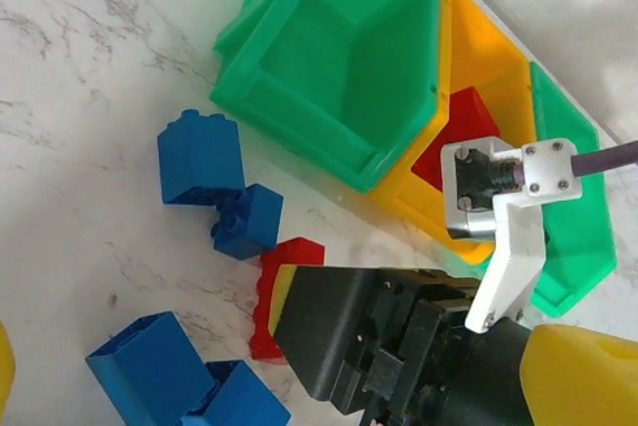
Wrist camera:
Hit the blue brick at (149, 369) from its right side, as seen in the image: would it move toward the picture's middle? no
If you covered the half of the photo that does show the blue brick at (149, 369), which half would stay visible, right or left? right
